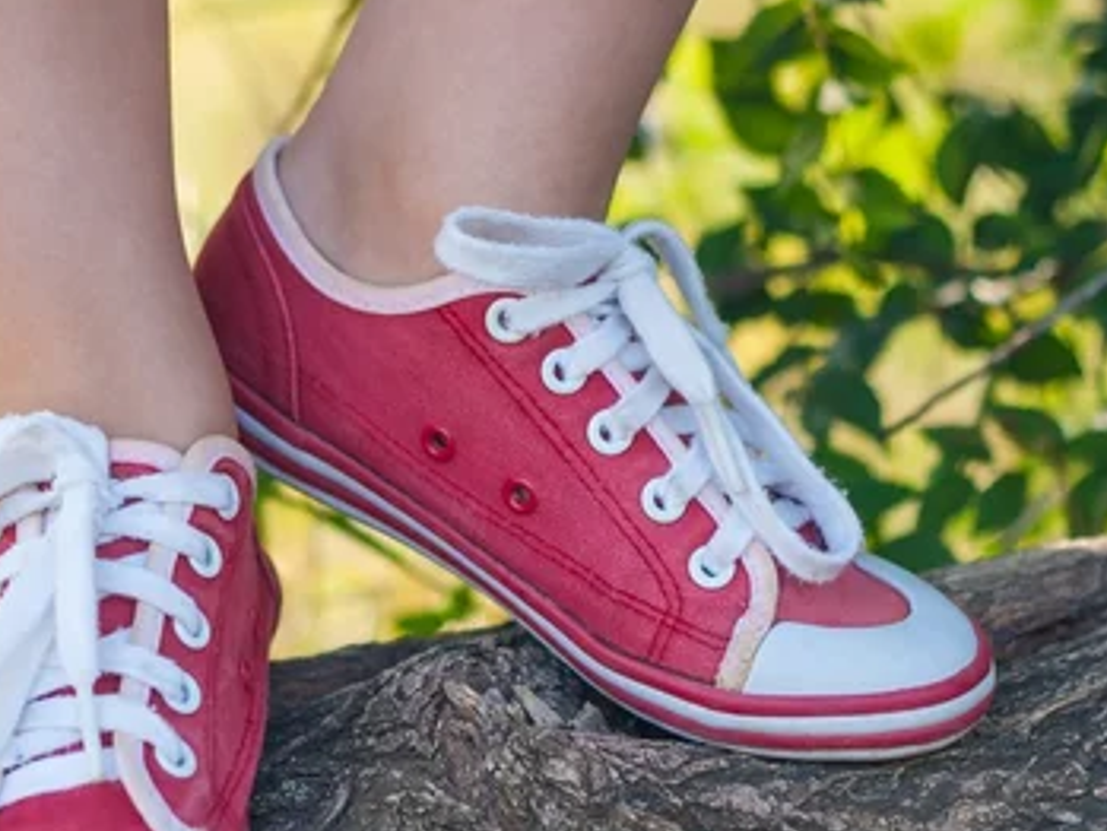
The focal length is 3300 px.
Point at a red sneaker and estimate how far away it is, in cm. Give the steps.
Pixel: (591, 474)
Endpoints: (217, 226), (965, 727)
Span in the image = √((965 − 217)² + (727 − 226)²) = 900 px
Actual span ≈ 23.4 cm
Depth = focal length × actual span ÷ span in the image = 3300 × 23.4 ÷ 900 = 85.8 cm
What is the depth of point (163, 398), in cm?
83.1
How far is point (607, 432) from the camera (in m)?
0.85
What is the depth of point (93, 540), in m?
0.80
